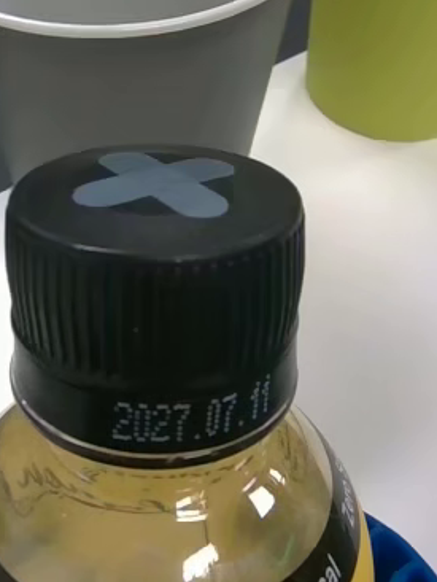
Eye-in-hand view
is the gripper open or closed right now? can't tell, no gripper in view
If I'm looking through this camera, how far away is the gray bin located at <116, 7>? 44.2 cm
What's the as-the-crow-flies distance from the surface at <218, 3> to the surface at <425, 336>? 26.8 cm
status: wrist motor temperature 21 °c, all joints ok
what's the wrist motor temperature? 21 °c
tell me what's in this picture a bottle of yellowish liquid with a black cap marked with a bluish-gray x, with a gray container and a green object behind it on a white surface.
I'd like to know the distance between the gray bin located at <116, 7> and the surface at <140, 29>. 21.1 cm
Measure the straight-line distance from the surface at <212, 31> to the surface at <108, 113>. 6.3 cm
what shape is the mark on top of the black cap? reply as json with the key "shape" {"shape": "x"}
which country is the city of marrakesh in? morocco
